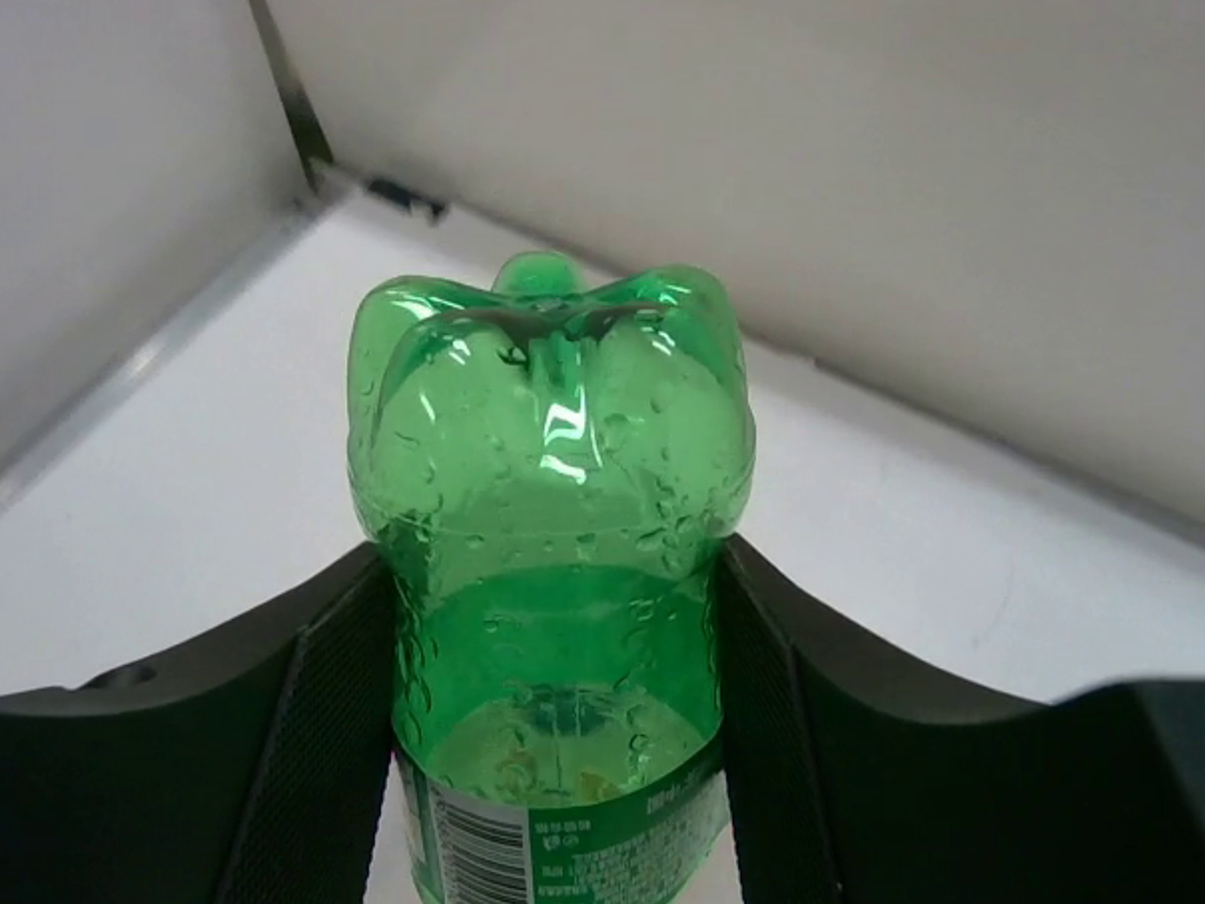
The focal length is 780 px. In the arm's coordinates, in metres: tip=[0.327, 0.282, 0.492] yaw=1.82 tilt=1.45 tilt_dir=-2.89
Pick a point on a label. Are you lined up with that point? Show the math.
Label: pixel (617, 857)
Spot straight below the gripper: (564, 535)
Offset right in the image ≈ 0.010 m
Offset up in the image ≈ -0.055 m
Image right, in the arm's axes = (cos(yaw), sin(yaw)) = (cos(1.82), sin(1.82)) = (-0.247, 0.969)
Image up, in the arm's axes = (-sin(yaw), cos(yaw)) = (-0.969, -0.247)
Move = offset right × image right + offset up × image up = 0.010 × (-0.247, 0.969) + (-0.055) × (-0.969, -0.247) = (0.051, 0.023) m
Goal = tip + move = (0.327, 0.282) + (0.051, 0.023) = (0.378, 0.305) m
Length of the move = √(0.051² + 0.023²) = 0.056 m
Lined up (within 0.02 m)? 0.056 ≥ 0.02, so no
